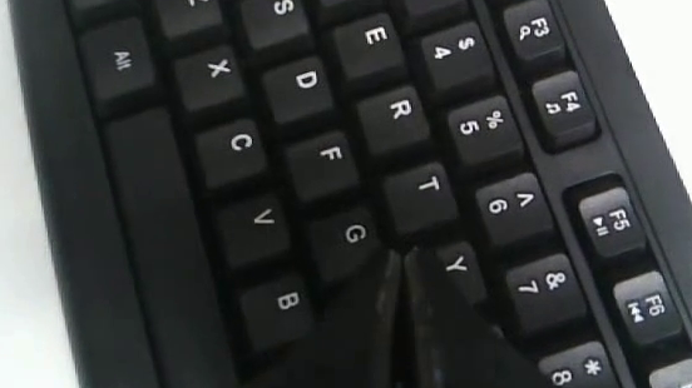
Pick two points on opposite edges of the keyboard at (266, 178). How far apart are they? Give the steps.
True size: about 14.7 cm
Opposite edges: (40, 178), (678, 178)
Size in pixels = 678 - 40 = 638 px
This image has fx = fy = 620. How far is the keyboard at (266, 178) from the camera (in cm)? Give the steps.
Distance from the camera = focal length * true size / size in pixels = 620 * 14.7 / 638 = 14.3 cm
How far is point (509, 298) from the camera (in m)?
0.13
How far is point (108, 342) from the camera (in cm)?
13.8
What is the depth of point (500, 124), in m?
0.14
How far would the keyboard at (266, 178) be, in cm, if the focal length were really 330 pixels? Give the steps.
Distance from the camera = focal length * true size / size in pixels = 330 * 14.7 / 638 = 7.6 cm
